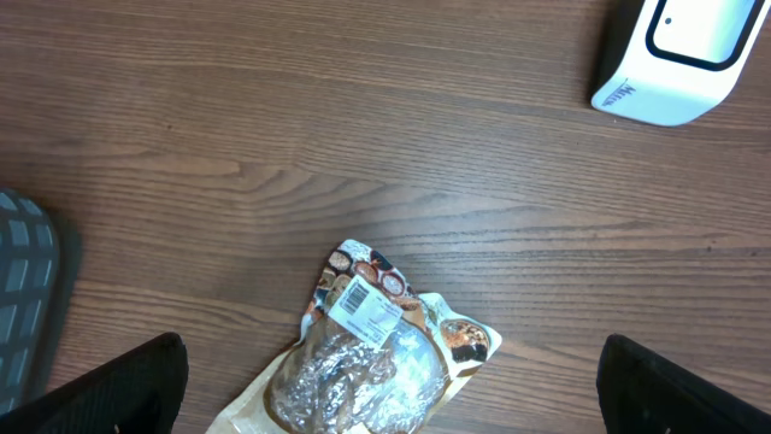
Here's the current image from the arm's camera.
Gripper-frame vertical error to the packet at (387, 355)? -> down: 15.9 cm
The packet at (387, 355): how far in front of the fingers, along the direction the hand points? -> about 15.8 cm
